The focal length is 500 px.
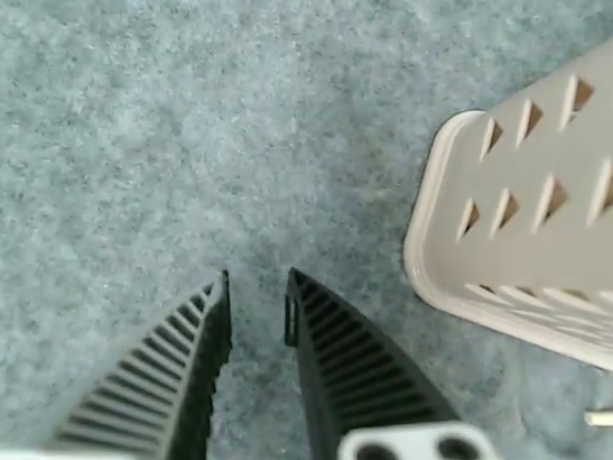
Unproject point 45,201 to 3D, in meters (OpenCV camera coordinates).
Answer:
(-0.072, -0.008, 0.138)

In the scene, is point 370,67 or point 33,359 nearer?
point 33,359

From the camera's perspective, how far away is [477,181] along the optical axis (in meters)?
0.140

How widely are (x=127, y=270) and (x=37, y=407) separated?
0.043 meters

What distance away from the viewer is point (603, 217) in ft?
0.306

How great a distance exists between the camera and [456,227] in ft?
0.468

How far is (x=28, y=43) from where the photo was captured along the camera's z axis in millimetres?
141

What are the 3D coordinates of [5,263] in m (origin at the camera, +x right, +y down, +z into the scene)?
(-0.082, 0.009, 0.134)

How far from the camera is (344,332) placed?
10.8 cm

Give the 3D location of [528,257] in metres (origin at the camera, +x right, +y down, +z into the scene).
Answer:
(0.047, 0.006, 0.110)

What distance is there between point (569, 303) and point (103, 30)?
14.0 centimetres

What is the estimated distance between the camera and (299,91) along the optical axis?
0.157 metres

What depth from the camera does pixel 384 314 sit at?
0.509ft

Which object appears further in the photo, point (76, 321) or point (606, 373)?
point (606, 373)

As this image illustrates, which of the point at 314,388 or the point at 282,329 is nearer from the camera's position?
the point at 314,388

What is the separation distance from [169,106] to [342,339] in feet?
0.284

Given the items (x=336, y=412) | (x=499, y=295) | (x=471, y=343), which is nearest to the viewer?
(x=336, y=412)

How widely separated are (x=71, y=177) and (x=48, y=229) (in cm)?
1.6

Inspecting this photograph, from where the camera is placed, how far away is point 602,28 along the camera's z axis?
182 millimetres

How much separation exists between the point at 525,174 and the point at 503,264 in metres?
0.022

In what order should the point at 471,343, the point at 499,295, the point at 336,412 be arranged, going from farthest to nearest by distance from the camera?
the point at 471,343, the point at 499,295, the point at 336,412

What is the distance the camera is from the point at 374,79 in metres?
0.163
